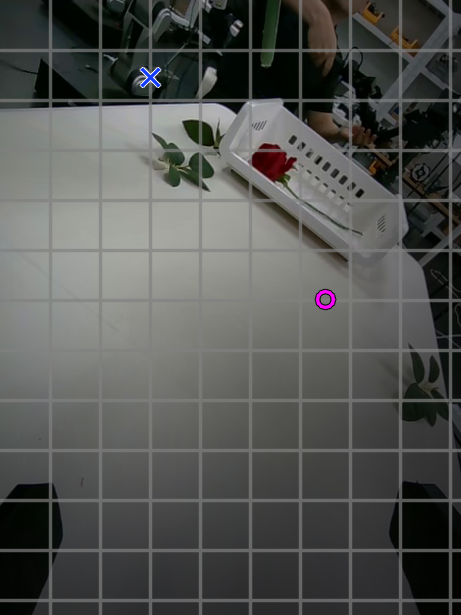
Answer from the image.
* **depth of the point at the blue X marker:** 86.0 in
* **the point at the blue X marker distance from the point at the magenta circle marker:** 85.6 in
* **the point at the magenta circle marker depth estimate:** 22.9 in
